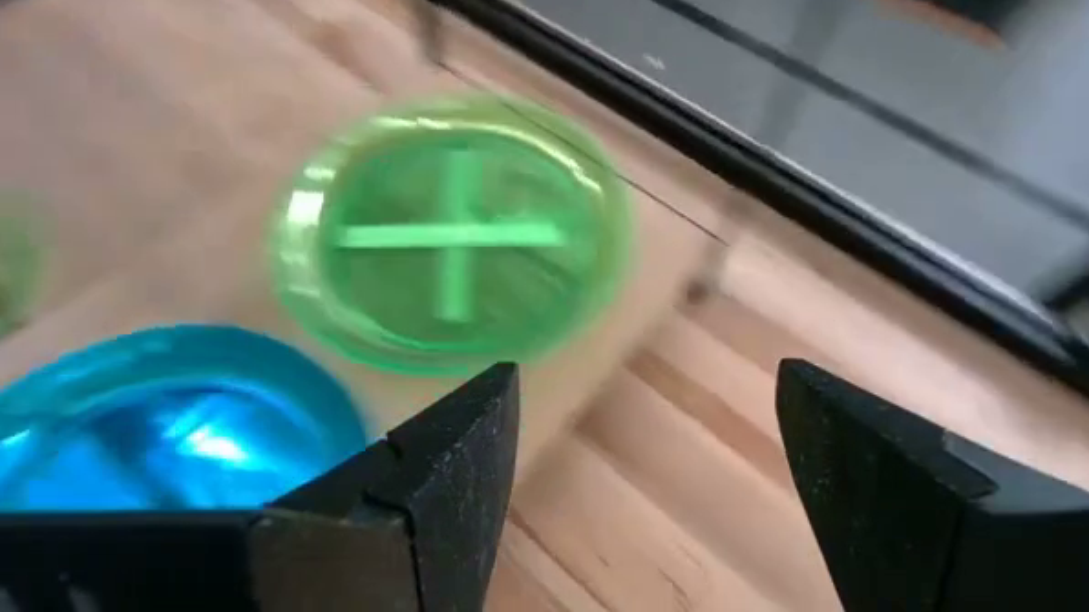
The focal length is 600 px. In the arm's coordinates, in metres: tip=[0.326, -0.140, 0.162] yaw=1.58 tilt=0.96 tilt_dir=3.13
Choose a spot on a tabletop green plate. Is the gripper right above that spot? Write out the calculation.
Tabletop green plate: at (452, 240)
Spot straight below the gripper: (612, 556)
Offset right in the image ≈ -0.076 m
Offset up in the image ≈ 0.129 m
Image right, in the arm's axes = (cos(yaw), sin(yaw)) = (cos(1.58), sin(1.58)) = (-0.009, 1.000)
Image up, in the arm's axes = (-sin(yaw), cos(yaw)) = (-1.000, -0.009)
Move = offset right × image right + offset up × image up = -0.076 × (-0.009, 1.000) + 0.129 × (-1.000, -0.009) = (-0.128, -0.077) m
Target = tip + move = (0.326, -0.140) + (-0.128, -0.077) = (0.198, -0.217) m
Length of the move = √((-0.128)² + (-0.077)²) = 0.149 m
Lined up (within 0.02 m)? 0.149 ≥ 0.02, so no
